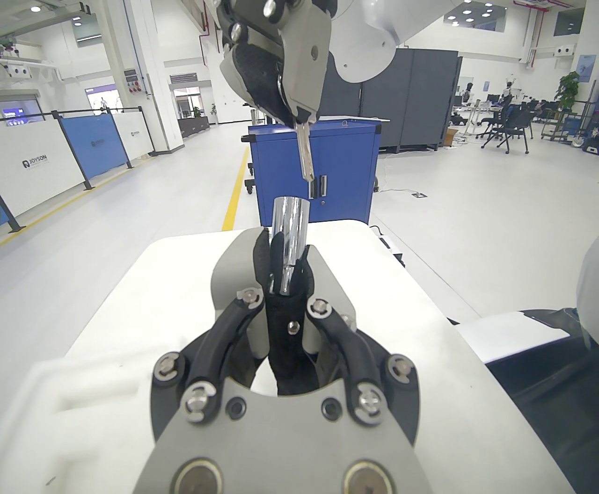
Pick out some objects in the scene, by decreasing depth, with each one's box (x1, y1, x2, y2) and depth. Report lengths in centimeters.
- white barrier panel: [113, 111, 153, 160]; 458.3 cm
- black office chair: [475, 94, 513, 139]; 407.2 cm
- black office chair: [481, 107, 536, 154]; 380.5 cm
- blue barrier panel: [61, 114, 127, 179]; 371.0 cm
- dark gray partition: [321, 49, 461, 151]; 353.5 cm
- blue metal cabinet: [242, 119, 380, 226]; 108.1 cm

